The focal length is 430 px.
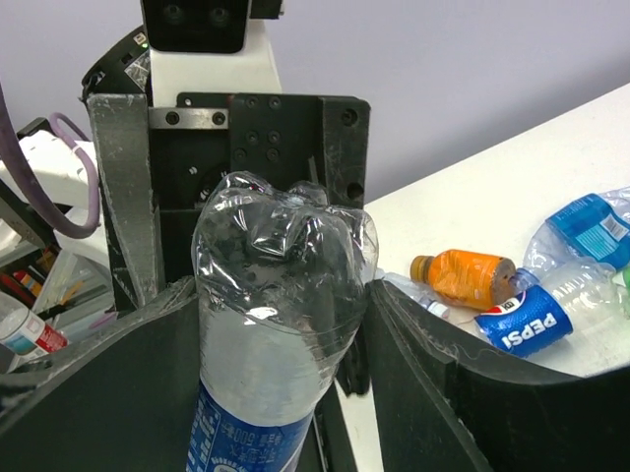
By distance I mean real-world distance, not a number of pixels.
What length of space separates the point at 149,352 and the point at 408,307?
0.065 m

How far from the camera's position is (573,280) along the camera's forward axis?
0.439m

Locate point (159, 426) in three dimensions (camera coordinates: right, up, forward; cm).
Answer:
(-3.4, -4.2, 9.2)

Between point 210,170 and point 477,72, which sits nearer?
point 210,170

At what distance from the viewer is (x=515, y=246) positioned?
56.5 cm

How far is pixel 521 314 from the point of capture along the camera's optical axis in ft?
1.418

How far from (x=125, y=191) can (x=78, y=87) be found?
0.536 meters

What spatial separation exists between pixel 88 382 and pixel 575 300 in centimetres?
47.0

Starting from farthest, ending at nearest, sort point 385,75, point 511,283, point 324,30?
point 385,75, point 324,30, point 511,283

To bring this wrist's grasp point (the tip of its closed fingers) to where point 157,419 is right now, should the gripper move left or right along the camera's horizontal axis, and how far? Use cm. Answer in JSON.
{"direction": "left", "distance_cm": 2.3}

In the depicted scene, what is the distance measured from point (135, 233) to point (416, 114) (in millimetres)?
641

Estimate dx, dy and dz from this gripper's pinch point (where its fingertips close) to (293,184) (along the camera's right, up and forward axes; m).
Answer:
(0.001, 0.041, 0.044)

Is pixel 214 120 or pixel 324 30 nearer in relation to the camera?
pixel 214 120

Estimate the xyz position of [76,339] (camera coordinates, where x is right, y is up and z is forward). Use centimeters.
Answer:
(-45.8, -19.9, 79.3)

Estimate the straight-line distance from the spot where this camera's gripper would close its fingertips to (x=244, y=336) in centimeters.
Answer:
3.4

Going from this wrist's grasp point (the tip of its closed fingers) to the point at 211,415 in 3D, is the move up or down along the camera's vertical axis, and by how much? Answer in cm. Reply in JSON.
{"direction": "down", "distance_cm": 3.9}

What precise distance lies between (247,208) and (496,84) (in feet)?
2.323

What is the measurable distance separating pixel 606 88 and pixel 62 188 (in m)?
0.854

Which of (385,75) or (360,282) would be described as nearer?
(360,282)

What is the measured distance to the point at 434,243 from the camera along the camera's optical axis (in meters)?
0.623

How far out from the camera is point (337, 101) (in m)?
0.183

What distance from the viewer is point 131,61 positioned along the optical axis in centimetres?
22.9

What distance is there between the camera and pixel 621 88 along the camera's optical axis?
70.6 centimetres

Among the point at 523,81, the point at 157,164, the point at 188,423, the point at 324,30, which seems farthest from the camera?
the point at 523,81

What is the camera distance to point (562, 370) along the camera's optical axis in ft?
1.423

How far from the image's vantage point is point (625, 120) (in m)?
0.653

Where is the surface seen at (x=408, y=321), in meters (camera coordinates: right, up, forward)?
(0.022, -0.020, 0.102)
